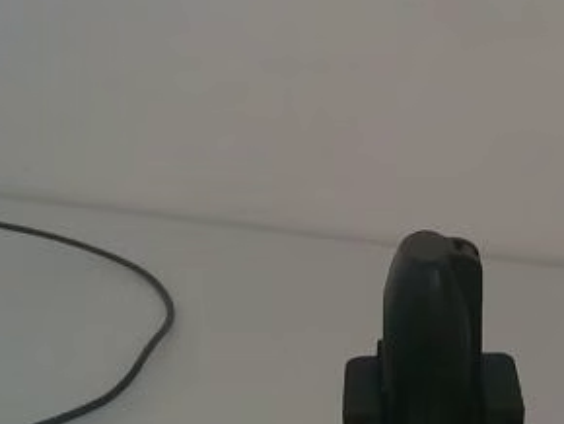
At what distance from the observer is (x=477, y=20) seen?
49.8cm

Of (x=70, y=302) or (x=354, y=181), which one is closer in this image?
(x=70, y=302)

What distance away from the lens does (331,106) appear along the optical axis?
1.849ft

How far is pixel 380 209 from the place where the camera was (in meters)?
0.581

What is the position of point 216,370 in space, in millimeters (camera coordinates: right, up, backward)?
(-34, -85, -416)

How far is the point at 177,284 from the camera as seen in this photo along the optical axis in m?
0.509

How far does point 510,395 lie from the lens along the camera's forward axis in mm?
151

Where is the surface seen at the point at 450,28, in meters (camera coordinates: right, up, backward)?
(0.113, 0.124, -0.507)

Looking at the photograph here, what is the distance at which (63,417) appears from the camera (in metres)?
0.393

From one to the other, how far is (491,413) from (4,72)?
0.593m

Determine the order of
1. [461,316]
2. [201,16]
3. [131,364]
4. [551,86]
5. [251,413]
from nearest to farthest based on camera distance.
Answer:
[461,316] < [251,413] < [131,364] < [551,86] < [201,16]

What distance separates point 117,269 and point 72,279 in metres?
0.029

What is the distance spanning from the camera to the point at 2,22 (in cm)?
63.8

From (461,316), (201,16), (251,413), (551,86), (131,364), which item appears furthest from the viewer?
(201,16)

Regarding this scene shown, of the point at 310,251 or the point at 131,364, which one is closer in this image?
the point at 131,364

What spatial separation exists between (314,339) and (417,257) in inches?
11.35

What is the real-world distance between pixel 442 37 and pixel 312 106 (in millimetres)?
110

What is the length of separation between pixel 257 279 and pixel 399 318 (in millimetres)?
358

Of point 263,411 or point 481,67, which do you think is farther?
point 481,67

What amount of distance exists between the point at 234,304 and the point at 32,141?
11.42 inches

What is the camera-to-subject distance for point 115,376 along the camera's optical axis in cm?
42.7

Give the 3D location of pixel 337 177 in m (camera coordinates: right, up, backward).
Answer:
(0.043, 0.026, -0.587)

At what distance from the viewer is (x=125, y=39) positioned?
0.604 metres
